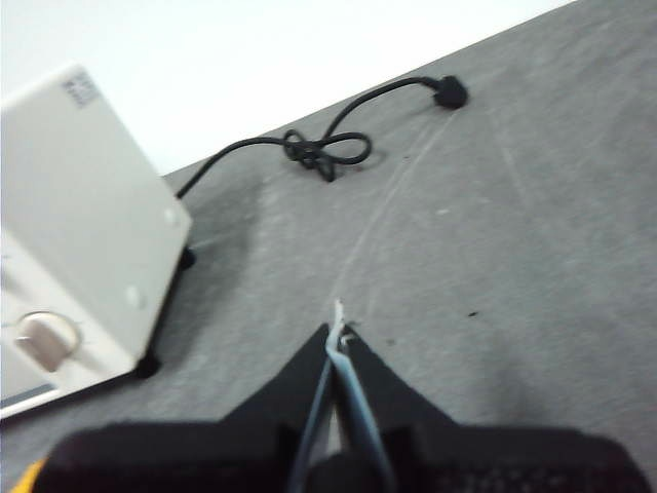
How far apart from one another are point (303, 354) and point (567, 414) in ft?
0.53

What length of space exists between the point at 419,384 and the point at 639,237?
0.512 ft

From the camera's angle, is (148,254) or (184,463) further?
(148,254)

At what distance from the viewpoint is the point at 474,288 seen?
293 mm

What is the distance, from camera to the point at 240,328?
35.6cm

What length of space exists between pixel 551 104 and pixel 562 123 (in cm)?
4.5

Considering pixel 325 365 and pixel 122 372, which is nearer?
pixel 325 365

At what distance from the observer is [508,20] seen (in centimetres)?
65.9

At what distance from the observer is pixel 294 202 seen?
497 millimetres

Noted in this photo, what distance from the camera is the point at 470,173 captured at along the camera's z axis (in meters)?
0.40

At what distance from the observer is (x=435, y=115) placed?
1.735ft

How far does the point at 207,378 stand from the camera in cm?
32.5

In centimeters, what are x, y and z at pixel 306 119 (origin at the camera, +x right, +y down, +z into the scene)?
(-4.6, -19.2, 70.9)

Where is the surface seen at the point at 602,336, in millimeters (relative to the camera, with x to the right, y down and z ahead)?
(133, 46, 233)

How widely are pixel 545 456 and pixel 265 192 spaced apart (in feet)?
1.68

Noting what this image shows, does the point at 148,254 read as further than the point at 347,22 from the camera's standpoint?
No

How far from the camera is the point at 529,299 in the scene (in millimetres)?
269
